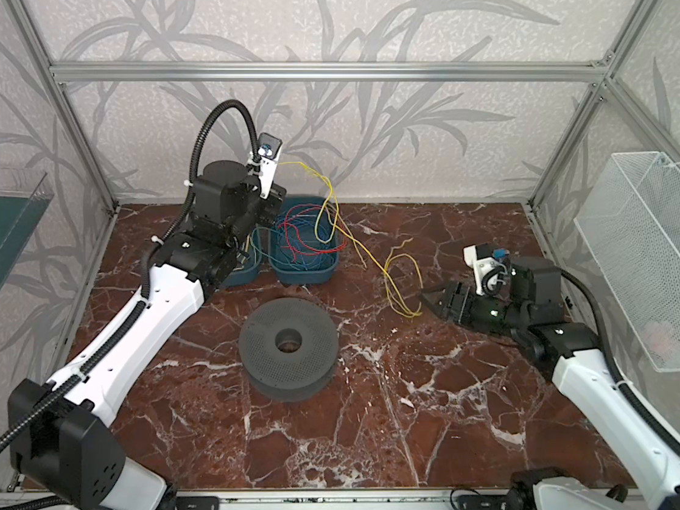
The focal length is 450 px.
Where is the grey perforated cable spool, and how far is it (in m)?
(288, 346), 0.959 m
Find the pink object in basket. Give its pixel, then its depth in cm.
(667, 345), 73.1 cm
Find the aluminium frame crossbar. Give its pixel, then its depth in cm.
(64, 72), 95.3 cm
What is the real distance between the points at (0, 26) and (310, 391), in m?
0.915
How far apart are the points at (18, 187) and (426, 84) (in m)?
0.895
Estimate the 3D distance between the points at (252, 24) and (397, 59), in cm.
31.7
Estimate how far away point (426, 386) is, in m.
0.907
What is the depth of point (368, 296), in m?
1.045
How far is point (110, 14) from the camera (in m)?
0.891
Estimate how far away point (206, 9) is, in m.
0.890
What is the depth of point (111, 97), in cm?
102.9
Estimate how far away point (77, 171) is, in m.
1.121
